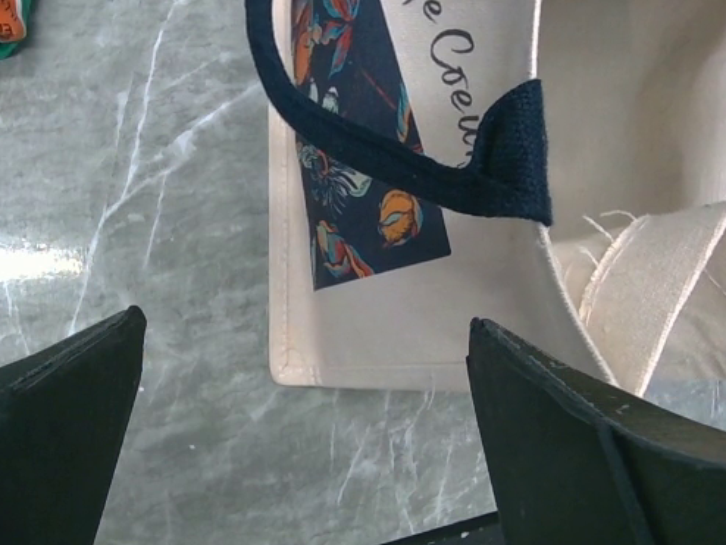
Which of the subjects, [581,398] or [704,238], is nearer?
[581,398]

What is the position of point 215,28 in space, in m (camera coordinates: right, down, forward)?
(-0.097, -0.160, 0.366)

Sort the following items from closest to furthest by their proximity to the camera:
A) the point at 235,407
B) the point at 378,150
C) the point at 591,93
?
the point at 378,150, the point at 591,93, the point at 235,407

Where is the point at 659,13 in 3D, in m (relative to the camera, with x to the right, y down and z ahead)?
(0.143, -0.125, 0.282)

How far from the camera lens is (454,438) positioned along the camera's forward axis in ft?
1.315

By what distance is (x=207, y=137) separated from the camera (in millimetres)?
355

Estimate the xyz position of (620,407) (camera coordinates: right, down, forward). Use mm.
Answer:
(39, 21, 91)

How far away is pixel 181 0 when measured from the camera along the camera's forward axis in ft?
1.177

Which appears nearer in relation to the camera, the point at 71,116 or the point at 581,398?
the point at 581,398

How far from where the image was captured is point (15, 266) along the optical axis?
0.300 metres

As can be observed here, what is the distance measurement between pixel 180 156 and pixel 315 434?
191 millimetres

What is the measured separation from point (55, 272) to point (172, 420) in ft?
0.349

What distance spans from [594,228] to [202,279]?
22.7 centimetres

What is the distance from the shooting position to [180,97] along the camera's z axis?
1.150ft

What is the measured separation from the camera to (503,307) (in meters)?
0.215

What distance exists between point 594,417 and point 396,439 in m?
0.310

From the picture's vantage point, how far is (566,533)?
9.1 cm

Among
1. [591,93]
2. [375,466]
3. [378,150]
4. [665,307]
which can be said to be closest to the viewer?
[665,307]

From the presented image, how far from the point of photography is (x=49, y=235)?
1.014 feet

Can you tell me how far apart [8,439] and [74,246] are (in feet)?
0.845

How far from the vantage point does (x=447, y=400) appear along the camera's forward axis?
1.321 ft

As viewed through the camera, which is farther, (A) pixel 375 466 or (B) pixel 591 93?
(A) pixel 375 466

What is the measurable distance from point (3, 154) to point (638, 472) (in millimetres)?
341
